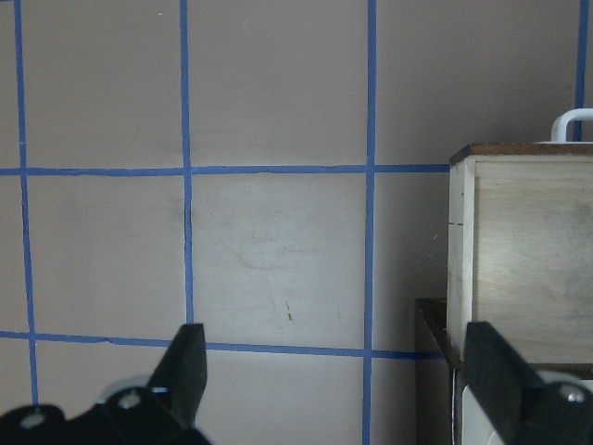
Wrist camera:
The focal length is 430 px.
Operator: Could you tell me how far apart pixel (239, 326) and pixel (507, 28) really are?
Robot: 49.5 centimeters.
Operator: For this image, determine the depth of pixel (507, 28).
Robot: 50.6 centimeters.
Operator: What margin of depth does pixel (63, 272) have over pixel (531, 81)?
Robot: 9.8 centimeters.
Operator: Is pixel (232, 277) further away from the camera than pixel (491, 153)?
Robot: Yes.
